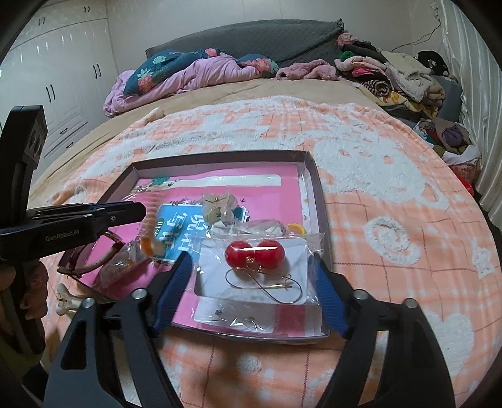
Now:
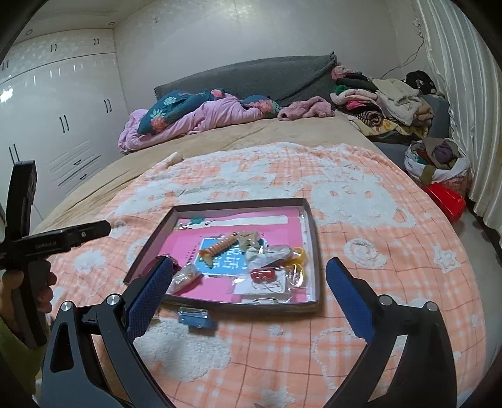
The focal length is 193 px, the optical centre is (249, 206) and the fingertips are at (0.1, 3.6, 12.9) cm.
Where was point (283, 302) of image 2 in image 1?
[266, 329]
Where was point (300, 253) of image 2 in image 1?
[298, 234]
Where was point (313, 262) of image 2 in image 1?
[321, 250]
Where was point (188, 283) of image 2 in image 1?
[127, 272]
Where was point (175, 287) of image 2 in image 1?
[109, 278]
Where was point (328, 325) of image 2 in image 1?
[334, 362]
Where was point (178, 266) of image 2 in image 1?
[121, 245]
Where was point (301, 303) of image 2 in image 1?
[298, 340]
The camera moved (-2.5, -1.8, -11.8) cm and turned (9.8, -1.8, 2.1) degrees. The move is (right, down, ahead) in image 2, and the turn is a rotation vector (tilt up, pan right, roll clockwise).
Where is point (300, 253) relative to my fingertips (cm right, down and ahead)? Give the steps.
Same point in image 1: (298, 234)
Lens distortion: too large to triangulate
Depth: about 28.9 cm
Right of the camera: about 8.0 cm
Down from the camera: about 7.3 cm
Offset = (right, down, depth) - fingertips = (8.0, 7.3, 28.9) - (0.1, 3.6, 12.9) = (7.9, 3.7, 16.0) cm
Between the fingers? no
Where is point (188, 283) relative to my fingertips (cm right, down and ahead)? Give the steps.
Same point in image 1: (127, 272)
Lens distortion: too large to triangulate
Depth: about 27.6 cm
Right of the camera: about -9.5 cm
Down from the camera: about 12.1 cm
Offset = (right, down, depth) - fingertips = (-9.5, 12.1, 27.6) - (0.1, 3.6, 12.9) = (-9.6, 8.5, 14.7) cm
Between the fingers? no
